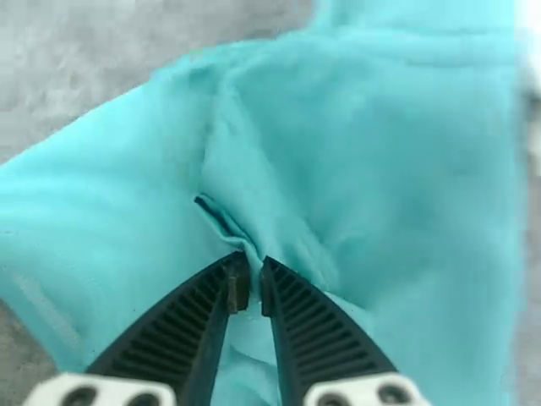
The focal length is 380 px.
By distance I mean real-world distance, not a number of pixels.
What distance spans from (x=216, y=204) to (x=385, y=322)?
3.44 inches

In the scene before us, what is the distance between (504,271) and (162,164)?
136 mm

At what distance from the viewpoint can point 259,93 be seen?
5.12 inches

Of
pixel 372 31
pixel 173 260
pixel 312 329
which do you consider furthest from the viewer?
pixel 173 260

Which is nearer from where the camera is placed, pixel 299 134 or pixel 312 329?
pixel 312 329

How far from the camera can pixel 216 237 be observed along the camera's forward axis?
14.2 cm

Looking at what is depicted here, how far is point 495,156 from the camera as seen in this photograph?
5.45 inches

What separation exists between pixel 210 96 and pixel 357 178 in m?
0.061

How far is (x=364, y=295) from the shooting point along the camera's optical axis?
0.522ft

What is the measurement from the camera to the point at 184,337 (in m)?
0.089

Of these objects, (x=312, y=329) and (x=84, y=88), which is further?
(x=84, y=88)

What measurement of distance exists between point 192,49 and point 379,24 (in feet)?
0.212

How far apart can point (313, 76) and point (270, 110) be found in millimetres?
18

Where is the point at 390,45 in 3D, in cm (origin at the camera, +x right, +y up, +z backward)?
(3.7, 5.3, -12.8)

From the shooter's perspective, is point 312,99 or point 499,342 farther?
point 499,342

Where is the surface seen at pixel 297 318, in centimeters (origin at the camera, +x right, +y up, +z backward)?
(0.5, -3.0, -9.9)

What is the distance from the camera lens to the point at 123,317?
0.157 meters

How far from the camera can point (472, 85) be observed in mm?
132

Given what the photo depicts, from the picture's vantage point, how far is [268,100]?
5.16 inches

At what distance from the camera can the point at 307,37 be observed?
126 mm

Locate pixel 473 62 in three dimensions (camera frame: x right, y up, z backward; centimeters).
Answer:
(6.6, 4.8, -13.0)

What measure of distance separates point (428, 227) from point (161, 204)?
0.102m

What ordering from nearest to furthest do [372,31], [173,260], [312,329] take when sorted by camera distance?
[312,329] < [372,31] < [173,260]
